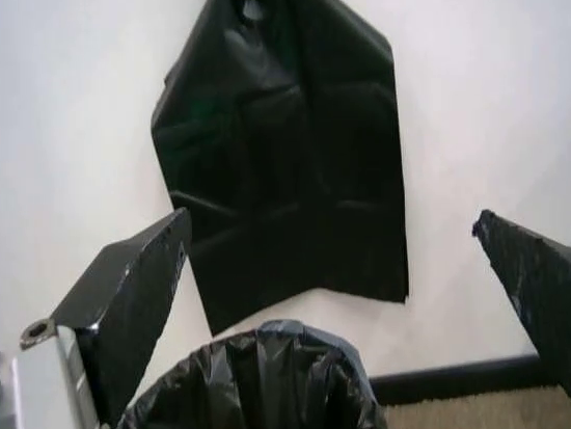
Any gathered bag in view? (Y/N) Y.
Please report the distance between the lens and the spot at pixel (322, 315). 543 millimetres.
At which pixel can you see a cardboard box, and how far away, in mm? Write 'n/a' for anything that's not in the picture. n/a
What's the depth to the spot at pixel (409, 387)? 574 millimetres.
